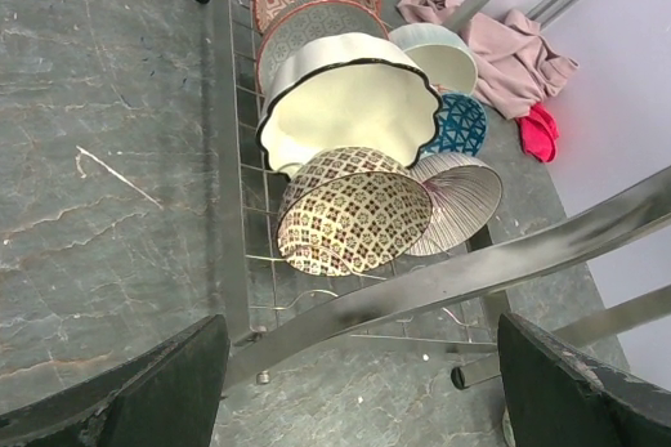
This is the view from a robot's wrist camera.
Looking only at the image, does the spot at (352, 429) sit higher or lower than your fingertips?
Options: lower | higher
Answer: lower
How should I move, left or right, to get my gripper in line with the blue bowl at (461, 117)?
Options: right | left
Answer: right
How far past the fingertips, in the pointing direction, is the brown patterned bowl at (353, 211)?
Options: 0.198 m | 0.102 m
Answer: 0.198 m
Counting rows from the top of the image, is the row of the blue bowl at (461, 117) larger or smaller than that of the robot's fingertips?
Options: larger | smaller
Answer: smaller
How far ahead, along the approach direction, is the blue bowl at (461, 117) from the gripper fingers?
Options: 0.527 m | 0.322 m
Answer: 0.322 m
